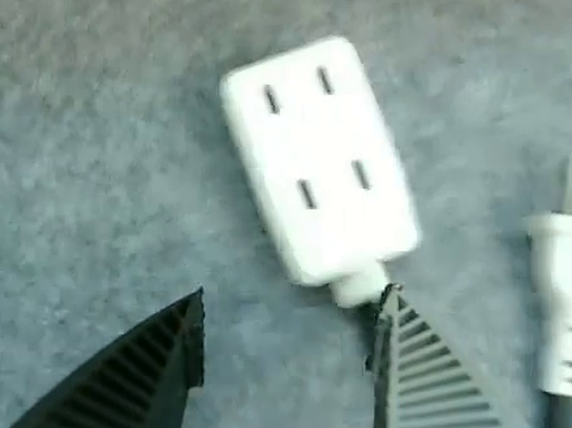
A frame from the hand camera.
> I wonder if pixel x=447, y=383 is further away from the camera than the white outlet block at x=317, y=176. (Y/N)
N.
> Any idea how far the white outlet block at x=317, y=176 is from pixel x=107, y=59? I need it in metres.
0.059
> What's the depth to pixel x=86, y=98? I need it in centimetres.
13.7
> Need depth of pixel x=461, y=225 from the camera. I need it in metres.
0.133
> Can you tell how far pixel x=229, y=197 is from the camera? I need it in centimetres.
13.3
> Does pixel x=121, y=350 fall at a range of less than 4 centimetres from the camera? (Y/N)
N.
